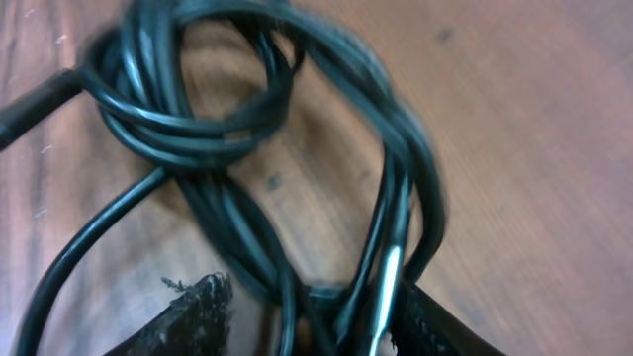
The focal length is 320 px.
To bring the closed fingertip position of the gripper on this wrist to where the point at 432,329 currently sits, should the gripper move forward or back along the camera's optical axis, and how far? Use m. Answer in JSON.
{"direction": "back", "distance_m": 0.029}

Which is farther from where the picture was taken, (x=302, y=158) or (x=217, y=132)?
(x=302, y=158)

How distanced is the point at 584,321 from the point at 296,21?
0.164 meters

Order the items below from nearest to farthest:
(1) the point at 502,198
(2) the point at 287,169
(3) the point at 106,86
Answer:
(3) the point at 106,86
(2) the point at 287,169
(1) the point at 502,198

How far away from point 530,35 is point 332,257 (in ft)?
0.820

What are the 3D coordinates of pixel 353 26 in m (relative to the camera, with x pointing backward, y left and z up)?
(-0.193, -0.024, 0.090)

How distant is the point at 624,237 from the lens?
16.3 cm

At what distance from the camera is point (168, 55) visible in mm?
94

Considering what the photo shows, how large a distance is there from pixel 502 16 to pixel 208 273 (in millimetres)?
283

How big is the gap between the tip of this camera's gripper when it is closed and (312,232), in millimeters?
30

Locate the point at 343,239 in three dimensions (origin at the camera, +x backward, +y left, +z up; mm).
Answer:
(-123, -12, -25)

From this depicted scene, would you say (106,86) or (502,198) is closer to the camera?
(106,86)

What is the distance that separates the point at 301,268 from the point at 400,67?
0.130 meters

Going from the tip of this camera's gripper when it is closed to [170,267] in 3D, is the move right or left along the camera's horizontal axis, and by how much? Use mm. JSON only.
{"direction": "left", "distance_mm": 46}

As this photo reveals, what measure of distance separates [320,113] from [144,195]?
0.083 m

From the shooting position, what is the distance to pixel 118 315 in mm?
93

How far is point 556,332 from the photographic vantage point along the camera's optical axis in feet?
0.418

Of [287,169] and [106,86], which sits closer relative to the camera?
[106,86]

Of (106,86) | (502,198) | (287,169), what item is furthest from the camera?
(502,198)

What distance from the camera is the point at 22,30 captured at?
0.433 feet

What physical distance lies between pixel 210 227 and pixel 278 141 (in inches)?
1.94

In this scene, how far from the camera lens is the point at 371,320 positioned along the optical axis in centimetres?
8.4

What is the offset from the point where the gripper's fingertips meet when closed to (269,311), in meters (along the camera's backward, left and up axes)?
(-0.008, 0.014, -0.009)

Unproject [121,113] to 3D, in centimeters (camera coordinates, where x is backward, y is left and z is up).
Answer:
(-8.7, 5.2, 1.7)

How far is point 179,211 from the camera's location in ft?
0.370

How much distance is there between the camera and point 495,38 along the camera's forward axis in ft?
0.757

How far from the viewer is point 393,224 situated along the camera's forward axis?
8.8 cm
